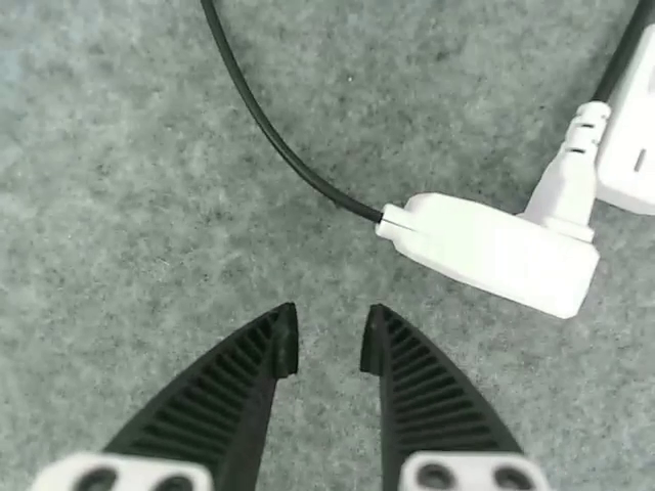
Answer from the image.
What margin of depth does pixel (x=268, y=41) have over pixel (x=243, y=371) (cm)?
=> My estimate is 4.3cm.
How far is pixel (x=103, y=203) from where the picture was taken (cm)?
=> The camera is 14.7cm from pixel (x=103, y=203).
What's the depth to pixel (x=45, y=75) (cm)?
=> Estimated at 14.3cm.
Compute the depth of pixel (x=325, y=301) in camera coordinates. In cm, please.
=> About 15.2cm.
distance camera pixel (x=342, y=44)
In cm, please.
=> Looks like 14.5cm.
